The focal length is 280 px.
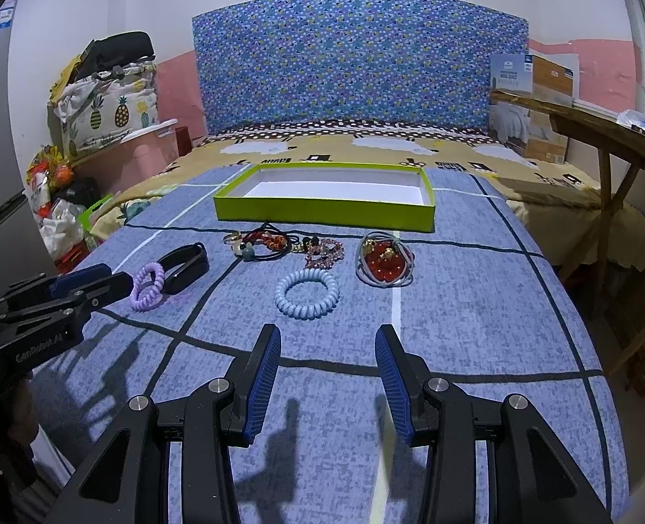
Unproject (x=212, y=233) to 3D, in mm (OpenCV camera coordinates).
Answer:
(-135, -35, 321)

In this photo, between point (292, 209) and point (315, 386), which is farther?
point (292, 209)

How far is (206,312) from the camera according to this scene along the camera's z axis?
20.7 centimetres

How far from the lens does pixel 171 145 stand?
1.116 metres

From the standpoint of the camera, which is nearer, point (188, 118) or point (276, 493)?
point (276, 493)

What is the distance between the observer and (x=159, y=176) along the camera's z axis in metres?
0.813

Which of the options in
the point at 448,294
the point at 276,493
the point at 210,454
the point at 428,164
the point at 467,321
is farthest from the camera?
the point at 428,164

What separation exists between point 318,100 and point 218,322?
1451 millimetres

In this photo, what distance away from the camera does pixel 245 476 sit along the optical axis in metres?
0.106

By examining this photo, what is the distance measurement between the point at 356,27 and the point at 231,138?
88.4 cm

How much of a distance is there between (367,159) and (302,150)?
26.2 centimetres

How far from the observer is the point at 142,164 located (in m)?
0.942

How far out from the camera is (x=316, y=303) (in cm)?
21.4

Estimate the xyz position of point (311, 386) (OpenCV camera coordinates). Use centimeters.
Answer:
(-0.7, 7.4, 15.4)

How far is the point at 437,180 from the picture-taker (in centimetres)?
43.6

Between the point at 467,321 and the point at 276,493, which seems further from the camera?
the point at 467,321

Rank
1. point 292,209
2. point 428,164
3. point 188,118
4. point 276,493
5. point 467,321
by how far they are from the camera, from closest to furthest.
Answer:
point 276,493 < point 467,321 < point 292,209 < point 428,164 < point 188,118

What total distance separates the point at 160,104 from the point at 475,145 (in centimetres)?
183.1

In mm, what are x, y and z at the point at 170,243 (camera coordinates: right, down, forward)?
(-190, -23, 308)

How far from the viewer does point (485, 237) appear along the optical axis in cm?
28.2

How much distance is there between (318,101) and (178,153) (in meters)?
0.795

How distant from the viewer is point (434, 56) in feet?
3.534

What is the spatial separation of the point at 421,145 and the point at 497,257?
2.971 feet
